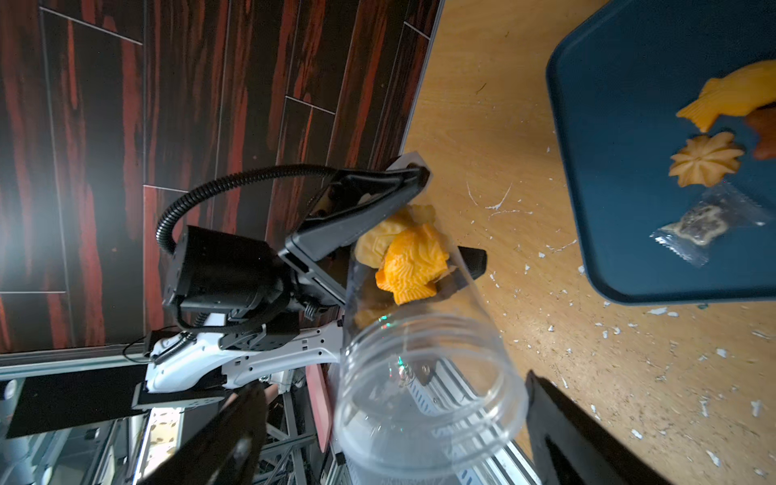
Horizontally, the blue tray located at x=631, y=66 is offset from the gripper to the right.
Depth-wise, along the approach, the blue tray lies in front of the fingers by 27.3 centimetres.
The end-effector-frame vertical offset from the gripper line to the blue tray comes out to 11.4 centimetres up.
